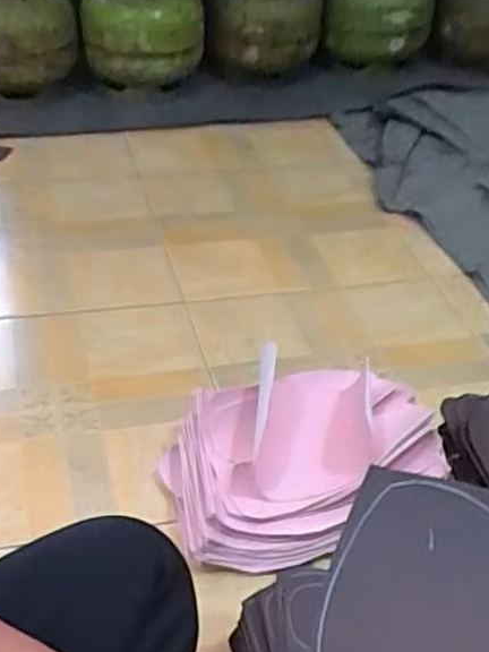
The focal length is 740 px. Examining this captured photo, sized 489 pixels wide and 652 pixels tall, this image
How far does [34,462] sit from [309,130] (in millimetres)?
1006

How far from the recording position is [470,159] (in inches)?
57.23

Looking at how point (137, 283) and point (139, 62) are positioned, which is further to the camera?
point (139, 62)

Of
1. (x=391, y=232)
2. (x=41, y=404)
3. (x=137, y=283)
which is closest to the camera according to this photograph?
(x=41, y=404)

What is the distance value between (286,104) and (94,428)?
110.1 cm

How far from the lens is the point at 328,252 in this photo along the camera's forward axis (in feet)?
4.095

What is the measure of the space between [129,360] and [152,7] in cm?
84.6

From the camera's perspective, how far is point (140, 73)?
1639mm

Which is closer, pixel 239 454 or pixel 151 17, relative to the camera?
pixel 239 454

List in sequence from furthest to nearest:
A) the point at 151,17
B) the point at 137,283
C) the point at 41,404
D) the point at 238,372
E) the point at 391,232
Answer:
the point at 151,17
the point at 391,232
the point at 137,283
the point at 238,372
the point at 41,404

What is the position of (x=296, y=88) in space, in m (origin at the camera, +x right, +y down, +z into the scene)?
(0.112, -0.515, 1.763)

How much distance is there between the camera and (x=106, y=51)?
1.616m

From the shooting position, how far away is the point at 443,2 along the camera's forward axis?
5.607 feet

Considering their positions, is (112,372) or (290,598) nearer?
(290,598)

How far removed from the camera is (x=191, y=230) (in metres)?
1.303

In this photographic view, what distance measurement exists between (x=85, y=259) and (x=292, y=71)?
2.645 feet

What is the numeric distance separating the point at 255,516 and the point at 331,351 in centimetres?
36.5

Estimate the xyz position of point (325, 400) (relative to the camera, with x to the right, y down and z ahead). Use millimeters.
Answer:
(93, 87, 856)

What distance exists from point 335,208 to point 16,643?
1.110 m

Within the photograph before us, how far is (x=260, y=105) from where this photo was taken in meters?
1.794

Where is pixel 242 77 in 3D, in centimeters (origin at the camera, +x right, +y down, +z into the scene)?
(-0.6, -53.7, 175.3)

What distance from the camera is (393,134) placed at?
5.089ft

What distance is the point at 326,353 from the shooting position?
1.045 m
